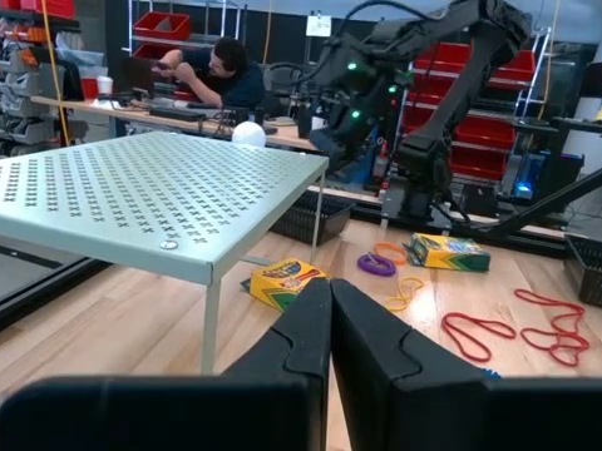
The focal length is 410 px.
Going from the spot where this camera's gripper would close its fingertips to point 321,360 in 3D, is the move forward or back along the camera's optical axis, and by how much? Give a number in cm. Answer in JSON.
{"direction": "back", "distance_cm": 4.5}

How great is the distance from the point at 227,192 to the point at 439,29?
474 mm

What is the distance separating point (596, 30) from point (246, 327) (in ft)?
13.913

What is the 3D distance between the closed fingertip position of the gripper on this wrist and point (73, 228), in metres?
0.164

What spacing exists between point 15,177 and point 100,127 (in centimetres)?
308.6

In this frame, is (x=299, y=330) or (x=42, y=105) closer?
(x=299, y=330)

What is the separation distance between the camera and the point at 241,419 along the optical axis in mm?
35

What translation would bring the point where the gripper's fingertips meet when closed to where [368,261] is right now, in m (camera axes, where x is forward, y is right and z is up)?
(0.468, 0.087, -0.030)

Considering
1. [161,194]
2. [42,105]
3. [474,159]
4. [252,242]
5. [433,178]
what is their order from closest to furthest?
[252,242], [161,194], [433,178], [42,105], [474,159]

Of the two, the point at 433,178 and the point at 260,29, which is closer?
the point at 433,178

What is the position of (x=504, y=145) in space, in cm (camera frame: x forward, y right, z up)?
(358.2, 178.2, 69.7)

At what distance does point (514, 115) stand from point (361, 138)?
355.9cm

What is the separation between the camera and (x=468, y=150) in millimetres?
3654

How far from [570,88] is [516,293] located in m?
3.824

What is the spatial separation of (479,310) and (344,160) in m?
0.290

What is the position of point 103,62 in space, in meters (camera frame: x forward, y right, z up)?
(2.506, -1.234, 1.022)

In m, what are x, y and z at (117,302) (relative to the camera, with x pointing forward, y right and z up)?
(0.415, -0.190, -0.080)

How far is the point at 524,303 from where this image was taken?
0.523 metres

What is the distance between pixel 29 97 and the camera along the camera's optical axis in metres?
2.295

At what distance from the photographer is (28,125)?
7.978 ft

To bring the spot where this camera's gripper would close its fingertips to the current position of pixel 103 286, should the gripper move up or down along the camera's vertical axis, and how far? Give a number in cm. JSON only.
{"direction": "down", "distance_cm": 4.7}

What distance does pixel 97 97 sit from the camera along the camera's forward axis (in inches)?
91.24

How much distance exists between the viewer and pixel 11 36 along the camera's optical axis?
2295 mm

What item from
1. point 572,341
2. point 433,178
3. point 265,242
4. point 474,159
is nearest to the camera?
point 572,341

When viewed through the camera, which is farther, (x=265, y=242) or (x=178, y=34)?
(x=178, y=34)

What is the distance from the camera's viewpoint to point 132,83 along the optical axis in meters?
2.570

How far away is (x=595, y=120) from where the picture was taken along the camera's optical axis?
331.7 centimetres
